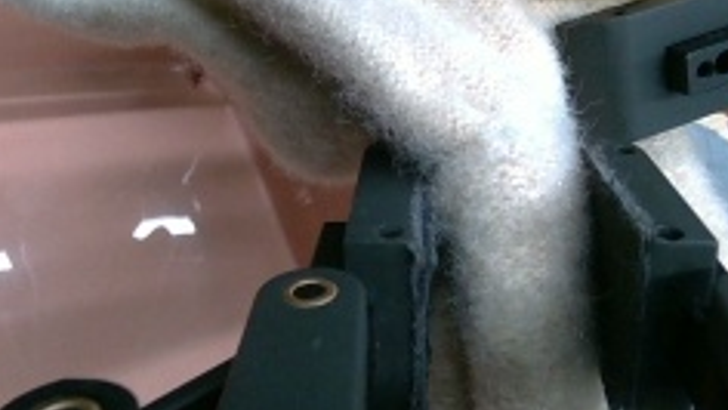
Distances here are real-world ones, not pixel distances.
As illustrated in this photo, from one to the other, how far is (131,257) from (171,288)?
0.019 metres

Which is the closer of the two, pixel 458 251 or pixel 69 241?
pixel 458 251

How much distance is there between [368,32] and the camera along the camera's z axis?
90 mm

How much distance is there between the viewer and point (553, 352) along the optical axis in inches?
3.34

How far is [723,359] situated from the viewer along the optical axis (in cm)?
6.3

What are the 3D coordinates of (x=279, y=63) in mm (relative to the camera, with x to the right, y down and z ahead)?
(-12, -21, 101)

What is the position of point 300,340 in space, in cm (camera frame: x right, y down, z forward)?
(-0.6, 1.2, 6.4)

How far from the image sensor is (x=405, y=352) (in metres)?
0.078

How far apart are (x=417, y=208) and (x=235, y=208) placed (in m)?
0.214

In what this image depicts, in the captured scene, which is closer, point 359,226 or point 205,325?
point 359,226

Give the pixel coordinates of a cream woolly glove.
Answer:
(405, 53)

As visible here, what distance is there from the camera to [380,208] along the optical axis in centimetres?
8.1

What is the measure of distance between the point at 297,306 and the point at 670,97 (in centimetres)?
6.4

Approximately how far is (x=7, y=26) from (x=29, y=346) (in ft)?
0.364

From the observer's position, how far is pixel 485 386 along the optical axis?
8.7 centimetres

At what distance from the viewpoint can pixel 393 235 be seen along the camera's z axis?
77 millimetres

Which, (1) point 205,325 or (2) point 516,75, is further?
(1) point 205,325

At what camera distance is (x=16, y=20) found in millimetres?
246
